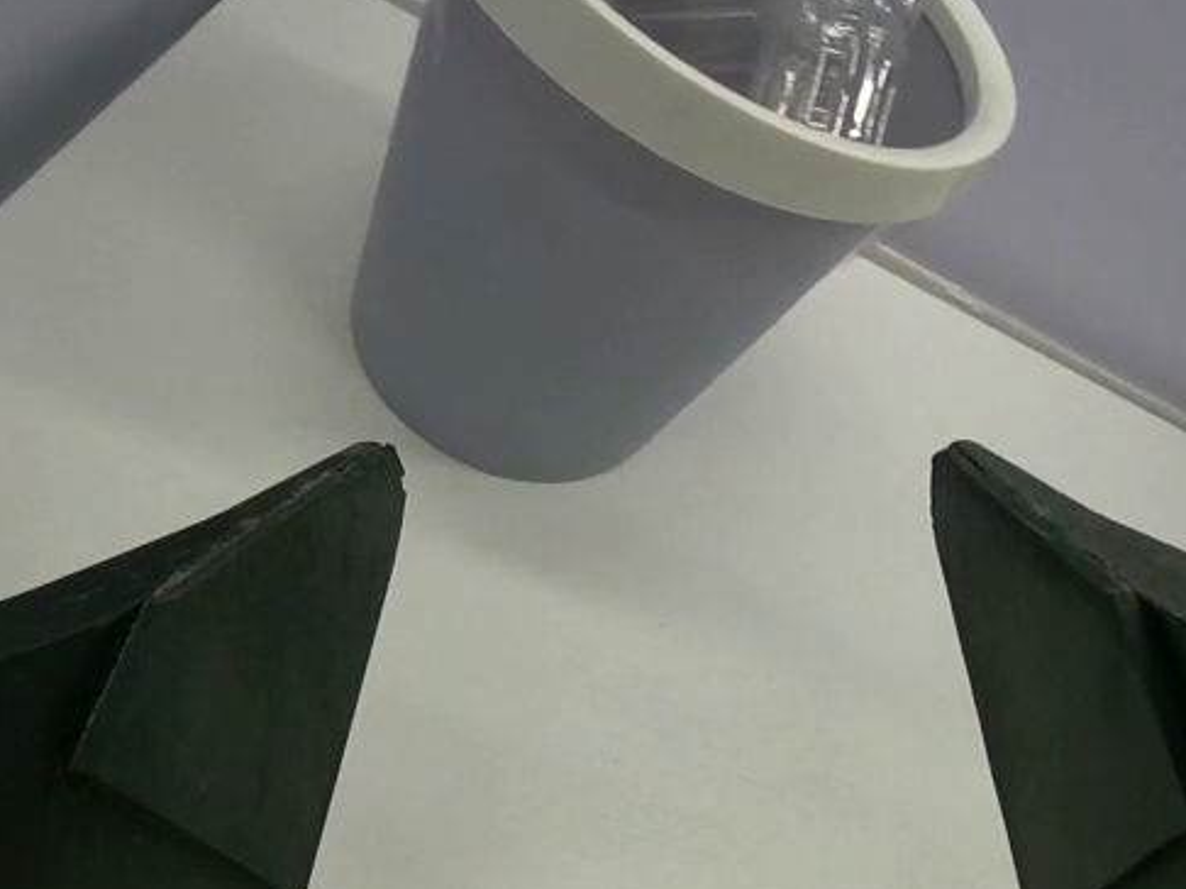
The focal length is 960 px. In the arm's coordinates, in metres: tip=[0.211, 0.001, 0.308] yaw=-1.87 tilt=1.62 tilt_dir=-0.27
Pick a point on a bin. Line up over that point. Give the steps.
Bin: pixel (596, 221)
Where the gripper would land: (304, 886)
Offset right in the image ≈ 0.020 m
Offset up in the image ≈ 0.181 m
Image right, in the arm's axes = (cos(yaw), sin(yaw)) = (cos(-1.87), sin(-1.87)) = (-0.295, -0.956)
Image up, in the arm's axes = (-sin(yaw), cos(yaw)) = (0.956, -0.295)
Move = offset right × image right + offset up × image up = 0.020 × (-0.295, -0.956) + 0.181 × (0.956, -0.295) = (0.167, -0.073) m
Goal = tip + move = (0.211, 0.001) + (0.167, -0.073) = (0.378, -0.072) m
Distance to move = √(0.167² + (-0.073)²) = 0.182 m
Lined up already (within 0.02 m)? 0.182 ≥ 0.02, so no
